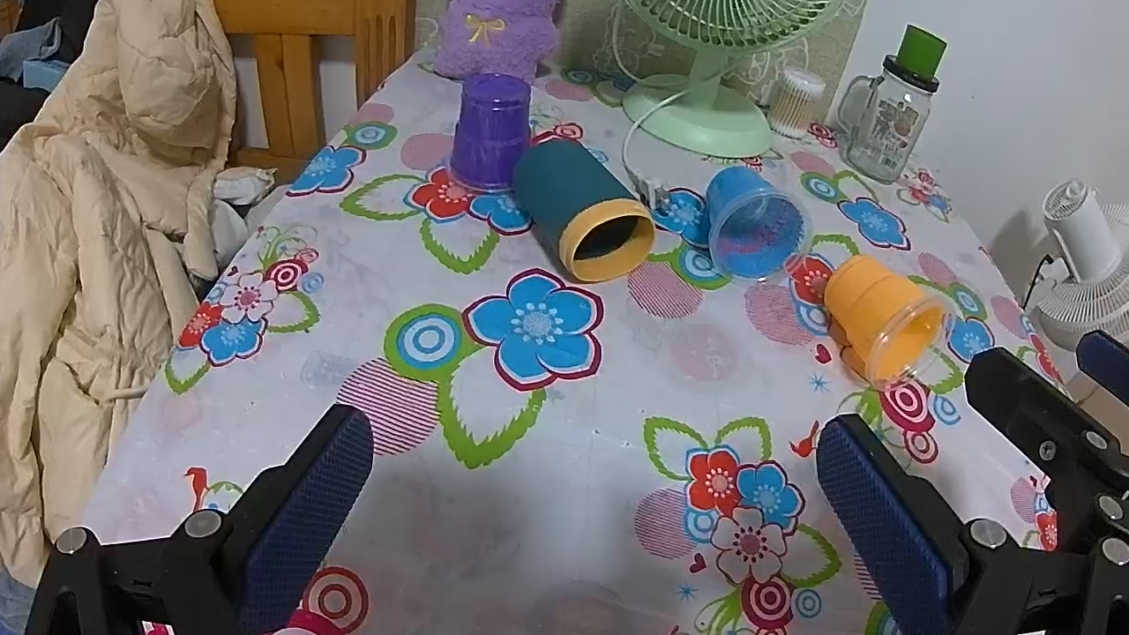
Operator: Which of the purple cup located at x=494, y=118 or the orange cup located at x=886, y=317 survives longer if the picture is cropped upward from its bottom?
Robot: the purple cup
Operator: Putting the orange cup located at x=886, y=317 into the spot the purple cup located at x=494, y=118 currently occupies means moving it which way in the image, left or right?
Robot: left
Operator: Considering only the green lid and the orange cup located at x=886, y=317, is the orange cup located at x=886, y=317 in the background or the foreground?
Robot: the foreground
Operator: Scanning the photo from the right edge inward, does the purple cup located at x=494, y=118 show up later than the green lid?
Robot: yes
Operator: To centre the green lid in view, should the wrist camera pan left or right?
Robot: right
